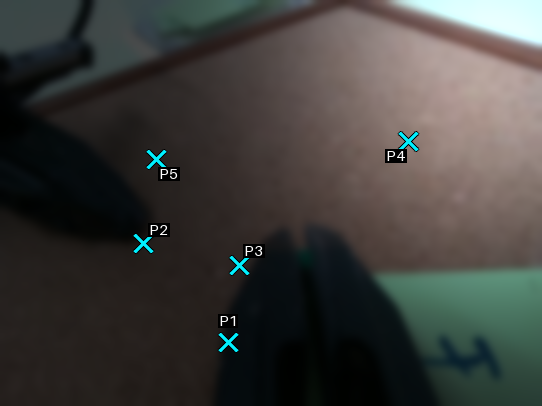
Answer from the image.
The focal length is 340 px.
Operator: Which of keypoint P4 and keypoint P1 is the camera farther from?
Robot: Keypoint P4 is further away.
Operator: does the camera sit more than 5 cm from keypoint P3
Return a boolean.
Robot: True
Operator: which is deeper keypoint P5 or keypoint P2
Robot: Keypoint P5, by depth.
